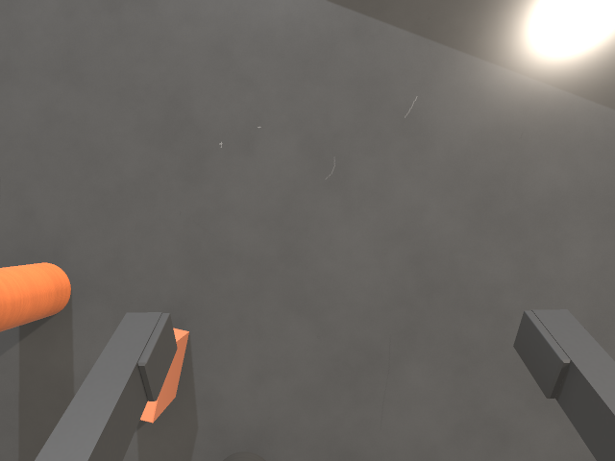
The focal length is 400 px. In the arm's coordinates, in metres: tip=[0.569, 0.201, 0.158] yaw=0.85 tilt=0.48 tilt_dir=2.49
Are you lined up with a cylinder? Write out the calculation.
Cylinder: pixel (32, 293)
Going straight down, the gripper lands at: (330, 265)
Gap right in the image ≈ -0.194 m
Gap up in the image ≈ -0.014 m
Image right, in the arm's axes = (cos(yaw), sin(yaw)) = (cos(0.85), sin(0.85)) = (0.660, 0.751)
Image up, in the arm's axes = (-sin(yaw), cos(yaw)) = (-0.751, 0.660)
Move = gap right * image right + gap up * image up = -0.194 * (0.660, 0.751) + (-0.014) * (-0.751, 0.660) = (-0.118, -0.155) m
Goal = tip + move = (0.569, 0.201) + (-0.118, -0.155) = (0.451, 0.046) m
Length of the move = sqrt((-0.118)^2 + (-0.155)^2) = 0.195 m
Lined up (within 0.02 m)? 0.195 >= 0.02, so no
